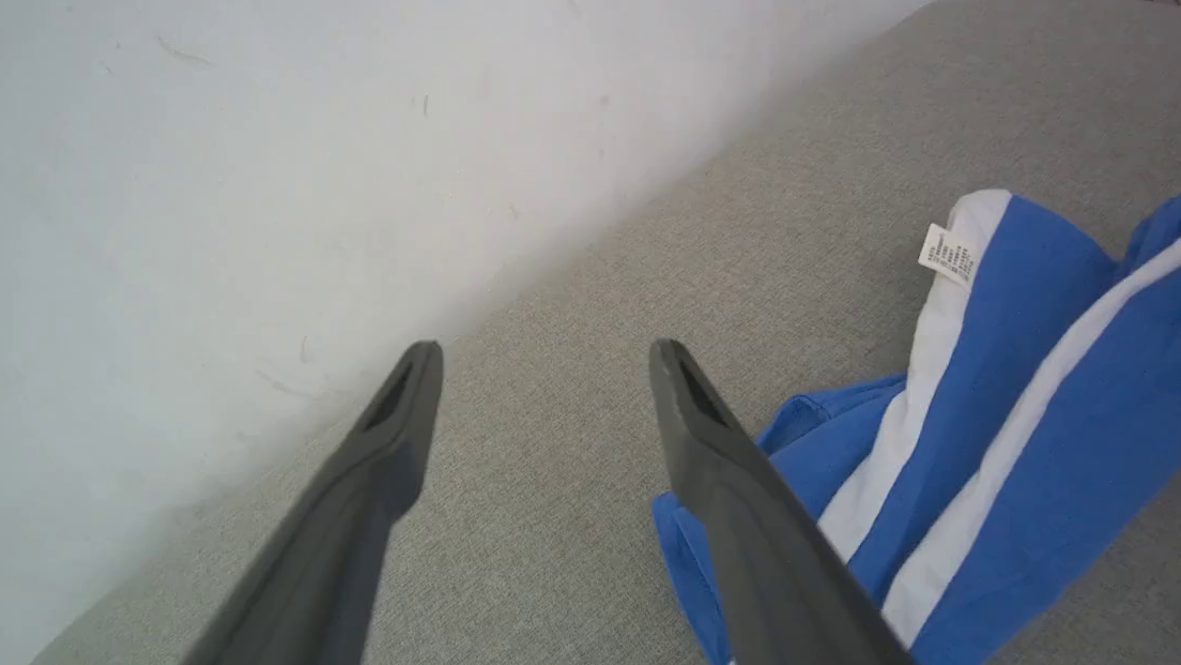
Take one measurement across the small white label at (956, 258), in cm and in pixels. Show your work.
Physical size ≈ 2.5 cm
Opposite edges: (924, 243), (975, 268)
Apparent size = sqrt((975 - 924)^2 + (268 - 243)^2) = 57 px
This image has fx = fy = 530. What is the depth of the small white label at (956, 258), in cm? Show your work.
Distance = focal length * physical size / apparent size = 530 * 2.5 / 57 = 23.2 cm
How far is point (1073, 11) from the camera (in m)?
0.425
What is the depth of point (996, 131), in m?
0.355
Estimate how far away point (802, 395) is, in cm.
24.9
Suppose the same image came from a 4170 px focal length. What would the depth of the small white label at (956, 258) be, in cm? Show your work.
Distance = focal length * physical size / apparent size = 4170 * 2.5 / 57 = 182.9 cm
